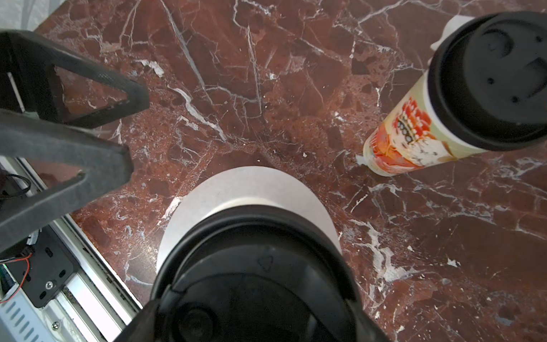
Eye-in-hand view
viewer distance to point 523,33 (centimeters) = 17.0
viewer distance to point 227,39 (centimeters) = 38.1
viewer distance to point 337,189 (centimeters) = 33.8
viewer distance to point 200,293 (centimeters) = 8.2
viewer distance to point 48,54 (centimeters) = 13.9
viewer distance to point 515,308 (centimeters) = 31.4
